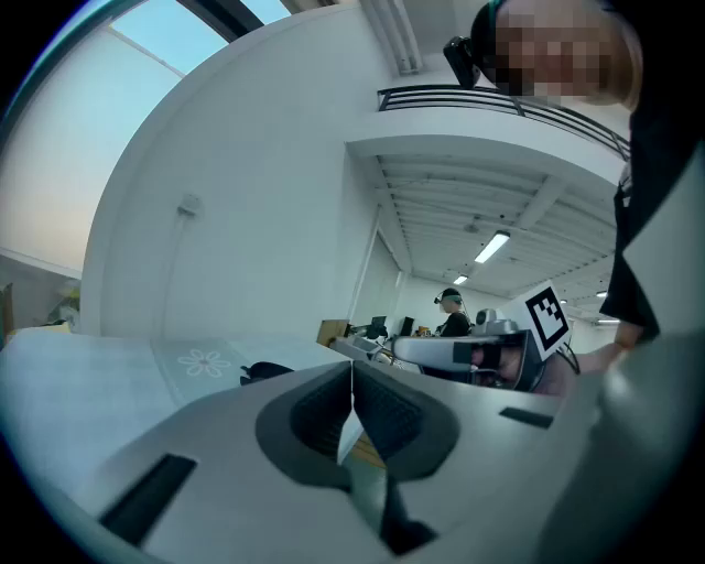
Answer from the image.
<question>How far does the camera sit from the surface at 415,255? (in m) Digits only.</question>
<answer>3.851</answer>
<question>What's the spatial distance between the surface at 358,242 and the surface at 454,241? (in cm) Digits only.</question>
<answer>194.6</answer>
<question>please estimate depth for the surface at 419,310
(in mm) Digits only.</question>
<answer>4512</answer>
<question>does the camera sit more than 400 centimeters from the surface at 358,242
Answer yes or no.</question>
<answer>no</answer>
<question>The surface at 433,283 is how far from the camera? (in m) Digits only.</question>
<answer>4.541</answer>
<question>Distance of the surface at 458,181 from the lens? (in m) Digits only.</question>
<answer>1.491</answer>
